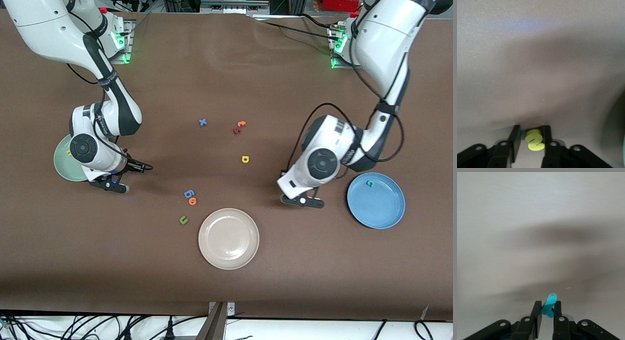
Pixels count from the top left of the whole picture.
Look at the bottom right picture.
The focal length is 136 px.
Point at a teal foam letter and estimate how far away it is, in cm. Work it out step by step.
Location: (548, 304)
Endpoints: (546, 315), (554, 293)
Apparent span = √((554 − 546)² + (315 − 293)²) = 23 px
True span ≈ 2.5 cm
Distance = focal length × true span ÷ apparent span = 136 × 2.5 ÷ 23 = 14.8 cm
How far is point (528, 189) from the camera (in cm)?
16.7
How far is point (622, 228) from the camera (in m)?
0.179
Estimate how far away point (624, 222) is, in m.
0.177
